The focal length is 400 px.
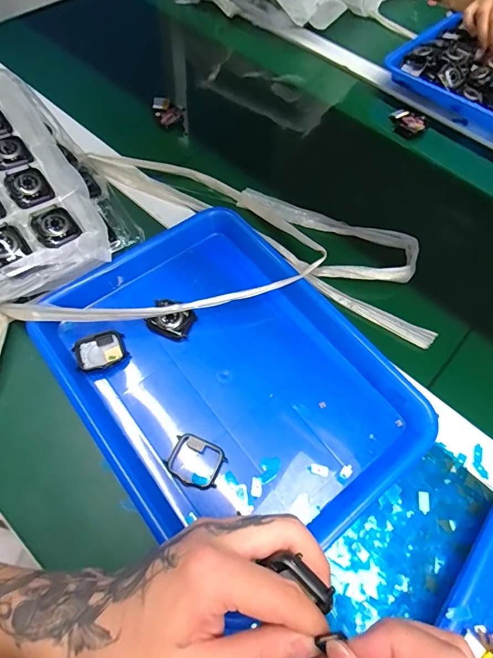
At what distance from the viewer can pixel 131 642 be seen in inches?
7.21

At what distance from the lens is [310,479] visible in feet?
1.136

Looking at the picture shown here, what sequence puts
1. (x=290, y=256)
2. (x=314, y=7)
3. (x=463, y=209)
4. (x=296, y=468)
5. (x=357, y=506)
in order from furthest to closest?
1. (x=463, y=209)
2. (x=314, y=7)
3. (x=290, y=256)
4. (x=296, y=468)
5. (x=357, y=506)

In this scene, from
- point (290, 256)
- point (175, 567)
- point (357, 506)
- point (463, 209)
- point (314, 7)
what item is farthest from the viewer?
point (463, 209)

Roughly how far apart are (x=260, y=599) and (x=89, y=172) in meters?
0.460

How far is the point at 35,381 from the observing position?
38.4 centimetres

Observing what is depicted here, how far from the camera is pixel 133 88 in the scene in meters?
0.931

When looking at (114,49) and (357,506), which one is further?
(114,49)

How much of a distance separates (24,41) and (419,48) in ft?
2.274

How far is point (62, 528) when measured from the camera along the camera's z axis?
0.323 meters

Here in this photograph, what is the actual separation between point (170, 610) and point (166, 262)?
1.105ft

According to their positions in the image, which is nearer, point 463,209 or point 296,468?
point 296,468

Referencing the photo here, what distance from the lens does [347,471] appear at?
13.84 inches

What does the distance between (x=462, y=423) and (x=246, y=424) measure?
0.677 feet

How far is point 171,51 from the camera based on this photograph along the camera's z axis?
0.893m

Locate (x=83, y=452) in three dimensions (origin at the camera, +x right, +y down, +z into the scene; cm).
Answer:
(-14.7, 11.0, 35.7)

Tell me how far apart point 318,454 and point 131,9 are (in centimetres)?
94.2

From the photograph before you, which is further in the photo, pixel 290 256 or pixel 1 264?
pixel 290 256

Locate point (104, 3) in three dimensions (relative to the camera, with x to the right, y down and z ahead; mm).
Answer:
(-282, -647, 788)

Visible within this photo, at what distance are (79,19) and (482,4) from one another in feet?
2.342

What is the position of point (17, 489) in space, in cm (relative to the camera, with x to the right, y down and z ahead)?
(-19.6, 13.7, 33.9)

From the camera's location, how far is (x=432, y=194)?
101.6 centimetres

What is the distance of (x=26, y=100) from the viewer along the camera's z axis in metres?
0.465
